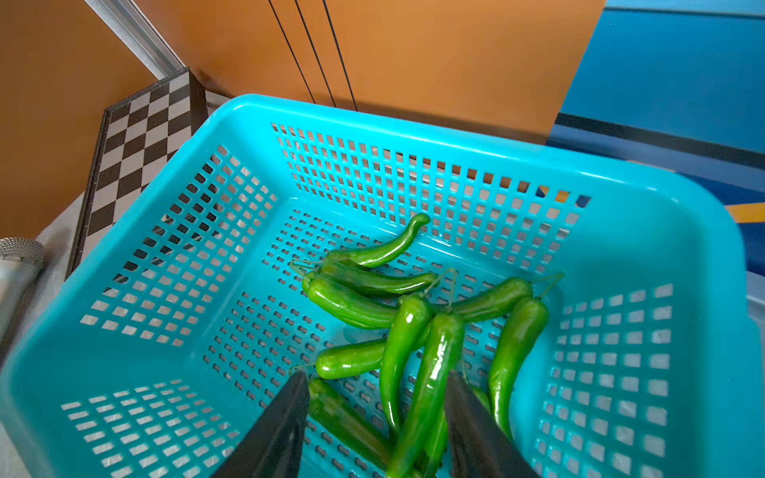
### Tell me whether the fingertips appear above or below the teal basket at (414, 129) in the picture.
below

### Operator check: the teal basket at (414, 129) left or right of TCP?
right

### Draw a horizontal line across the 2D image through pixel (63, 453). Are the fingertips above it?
yes

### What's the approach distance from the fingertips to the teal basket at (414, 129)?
13.1 centimeters

